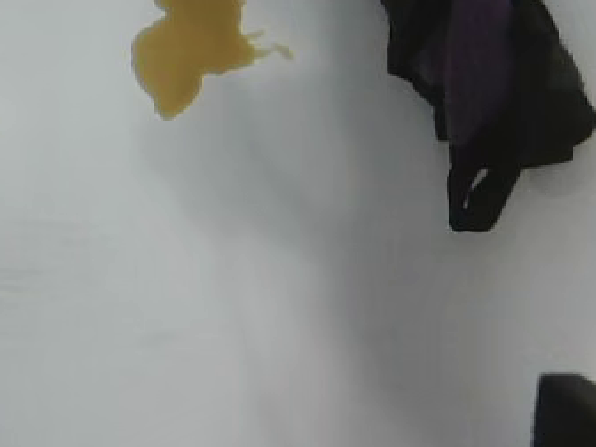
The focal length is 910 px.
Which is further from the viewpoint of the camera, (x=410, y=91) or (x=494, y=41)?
(x=410, y=91)

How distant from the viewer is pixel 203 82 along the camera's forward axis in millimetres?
350

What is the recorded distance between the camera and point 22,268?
420mm

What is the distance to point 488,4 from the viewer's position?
0.255 m

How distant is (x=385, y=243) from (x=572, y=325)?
6.6 cm

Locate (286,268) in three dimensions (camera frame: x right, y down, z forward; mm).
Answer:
(-4, 17, 340)

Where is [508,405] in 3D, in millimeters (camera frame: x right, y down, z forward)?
(67, 59, 300)

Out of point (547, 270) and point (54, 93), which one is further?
point (54, 93)

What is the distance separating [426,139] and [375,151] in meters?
0.019

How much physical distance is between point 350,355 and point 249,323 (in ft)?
0.147

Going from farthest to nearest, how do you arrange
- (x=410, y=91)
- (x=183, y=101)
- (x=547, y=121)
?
(x=183, y=101) > (x=410, y=91) > (x=547, y=121)

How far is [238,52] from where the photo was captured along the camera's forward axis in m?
0.339

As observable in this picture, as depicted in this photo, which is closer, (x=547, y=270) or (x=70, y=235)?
(x=547, y=270)

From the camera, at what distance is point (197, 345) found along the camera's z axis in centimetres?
36.7

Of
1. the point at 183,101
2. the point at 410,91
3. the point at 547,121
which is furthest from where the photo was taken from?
the point at 183,101

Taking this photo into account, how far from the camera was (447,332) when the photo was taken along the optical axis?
308mm

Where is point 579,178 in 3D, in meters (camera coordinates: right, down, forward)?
(0.084, -0.014, 0.279)

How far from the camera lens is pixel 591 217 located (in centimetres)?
27.8

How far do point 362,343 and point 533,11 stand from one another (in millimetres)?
128

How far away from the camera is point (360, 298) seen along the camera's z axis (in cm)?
32.4

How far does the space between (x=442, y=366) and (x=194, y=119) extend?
0.438ft

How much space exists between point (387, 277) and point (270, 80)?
0.084 meters

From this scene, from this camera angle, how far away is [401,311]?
0.316 metres
